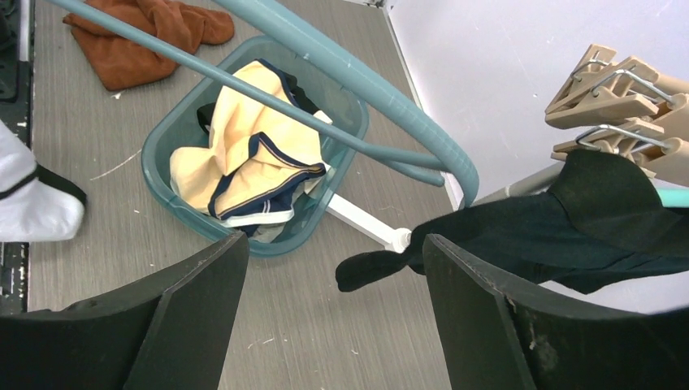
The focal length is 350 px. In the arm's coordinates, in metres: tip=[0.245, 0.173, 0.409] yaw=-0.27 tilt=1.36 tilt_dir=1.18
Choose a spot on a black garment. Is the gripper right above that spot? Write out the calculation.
Black garment: pixel (589, 235)
Where the gripper would land: (200, 329)
Gap right in the image ≈ 0.163 m
Gap up in the image ≈ 0.023 m
Image right, in the arm's axes = (cos(yaw), sin(yaw)) = (cos(-0.27), sin(-0.27)) = (0.964, -0.267)
Image up, in the arm's axes = (-sin(yaw), cos(yaw)) = (0.267, 0.964)
Move = gap right · image right + gap up · image up = 0.163 · (0.964, -0.267) + 0.023 · (0.267, 0.964) = (0.163, -0.021) m
Goal = tip + move = (0.245, 0.173) + (0.163, -0.021) = (0.408, 0.152) m
Length of the move = √(0.163² + (-0.021)²) = 0.164 m
Lined up (within 0.02 m)? 0.164 ≥ 0.02, so no
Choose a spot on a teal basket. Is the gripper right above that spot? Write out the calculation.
Teal basket: pixel (178, 133)
Where the gripper would land: (200, 329)
Gap right in the image ≈ -0.077 m
Gap up in the image ≈ 0.249 m
Image right, in the arm's axes = (cos(yaw), sin(yaw)) = (cos(-0.27), sin(-0.27)) = (0.964, -0.267)
Image up, in the arm's axes = (-sin(yaw), cos(yaw)) = (0.267, 0.964)
Move = gap right · image right + gap up · image up = -0.077 · (0.964, -0.267) + 0.249 · (0.267, 0.964) = (-0.008, 0.261) m
Goal = tip + move = (0.245, 0.173) + (-0.008, 0.261) = (0.237, 0.434) m
Length of the move = √((-0.008)² + 0.261²) = 0.261 m
Lined up (within 0.02 m)? 0.261 ≥ 0.02, so no
